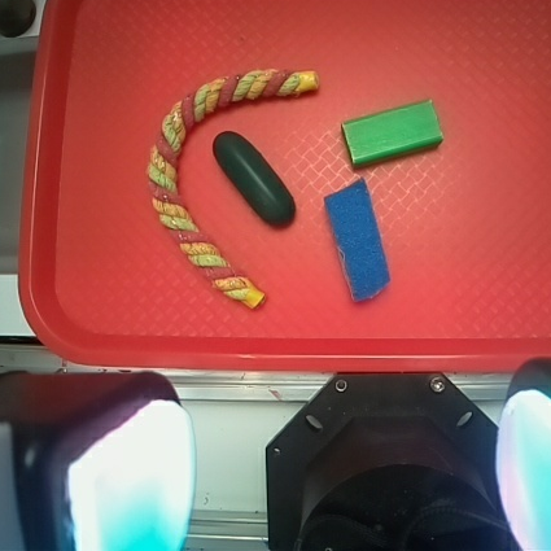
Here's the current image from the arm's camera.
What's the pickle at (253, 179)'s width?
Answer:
25 mm
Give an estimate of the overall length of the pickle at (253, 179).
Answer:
73 mm
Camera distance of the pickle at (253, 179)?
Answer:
269 mm
